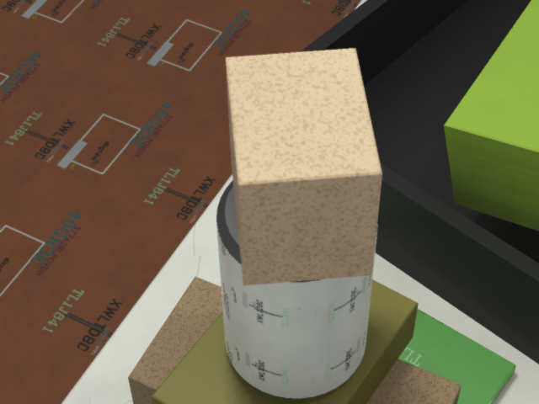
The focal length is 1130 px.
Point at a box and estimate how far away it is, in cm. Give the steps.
Pixel: (302, 166)
Edges: (297, 52), (315, 279)
Apparent span = sqrt((315 - 297)^2 + (279 - 52)^2) = 228 px
Actual span ≈ 9.7 cm
Depth = focal length * actual span / apparent span = 1130 * 9.7 / 228 = 48.1 cm
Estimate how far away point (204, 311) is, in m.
0.652
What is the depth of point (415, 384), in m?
0.620
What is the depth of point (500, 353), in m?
0.718
